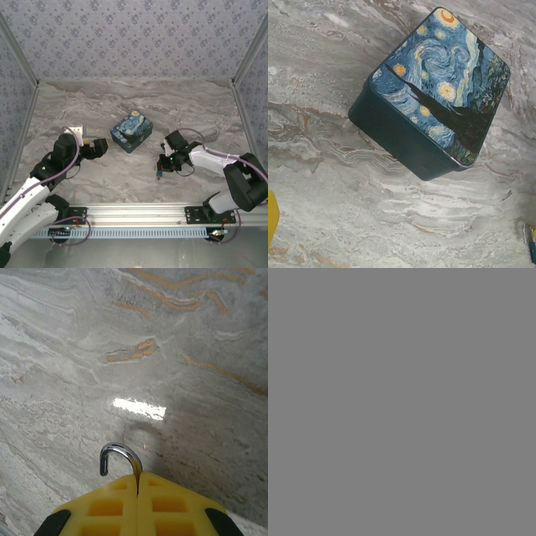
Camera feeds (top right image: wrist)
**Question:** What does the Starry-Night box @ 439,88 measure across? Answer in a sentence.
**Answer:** The real width of the Starry-Night box @ 439,88 is roughly 12.8 cm.

